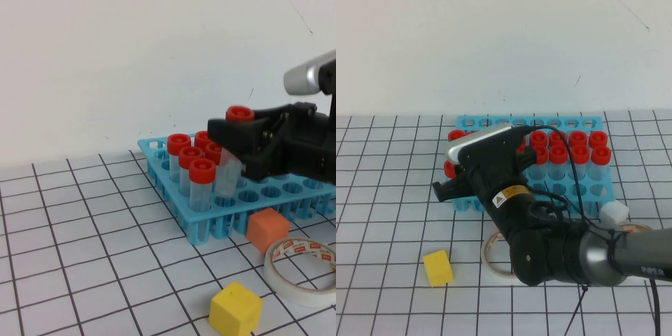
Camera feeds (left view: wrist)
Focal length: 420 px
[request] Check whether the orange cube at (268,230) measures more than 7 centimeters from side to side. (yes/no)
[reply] No.
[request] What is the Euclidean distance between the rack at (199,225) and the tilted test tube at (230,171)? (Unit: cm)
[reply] ~7.3 centimeters.
